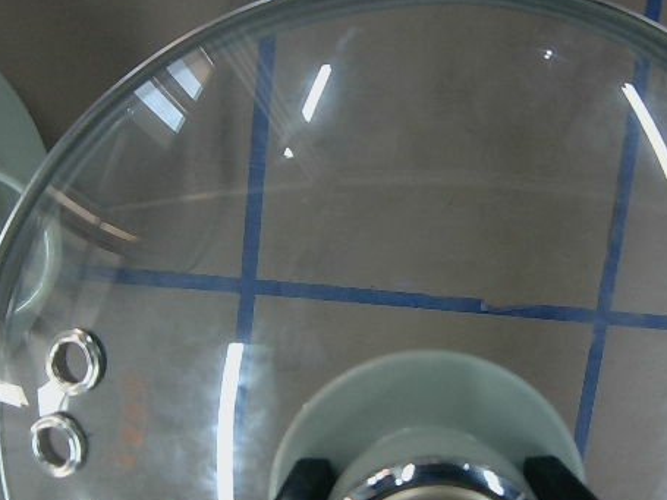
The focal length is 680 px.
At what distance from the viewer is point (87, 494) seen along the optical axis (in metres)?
0.21

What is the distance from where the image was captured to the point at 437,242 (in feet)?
1.36

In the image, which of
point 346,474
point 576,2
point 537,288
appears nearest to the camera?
point 346,474

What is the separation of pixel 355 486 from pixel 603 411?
37.0cm

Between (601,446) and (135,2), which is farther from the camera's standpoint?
(601,446)

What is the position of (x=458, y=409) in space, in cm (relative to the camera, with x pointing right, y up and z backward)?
(2.7, -3.4, -14.4)

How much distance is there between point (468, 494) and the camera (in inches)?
4.68

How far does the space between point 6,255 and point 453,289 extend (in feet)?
0.94

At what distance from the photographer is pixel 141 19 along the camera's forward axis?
404 mm

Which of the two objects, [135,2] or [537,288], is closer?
[135,2]

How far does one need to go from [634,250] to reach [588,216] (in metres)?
0.04

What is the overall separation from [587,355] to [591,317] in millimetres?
27

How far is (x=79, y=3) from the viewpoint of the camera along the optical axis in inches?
15.84

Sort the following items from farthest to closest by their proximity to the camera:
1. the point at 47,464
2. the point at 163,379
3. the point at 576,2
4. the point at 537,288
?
the point at 537,288 > the point at 163,379 > the point at 47,464 > the point at 576,2

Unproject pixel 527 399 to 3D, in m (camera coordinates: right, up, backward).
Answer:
(0.043, -0.033, -0.148)

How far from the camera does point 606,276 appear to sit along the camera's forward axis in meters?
0.43

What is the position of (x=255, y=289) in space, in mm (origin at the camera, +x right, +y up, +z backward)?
(-42, -21, -373)

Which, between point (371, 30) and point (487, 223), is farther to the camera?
point (487, 223)

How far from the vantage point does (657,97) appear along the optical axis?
18.9 centimetres

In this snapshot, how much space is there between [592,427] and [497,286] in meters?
0.12

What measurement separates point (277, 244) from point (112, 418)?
0.18 metres

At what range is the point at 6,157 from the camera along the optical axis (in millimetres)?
339

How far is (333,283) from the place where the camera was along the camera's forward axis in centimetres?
40.9
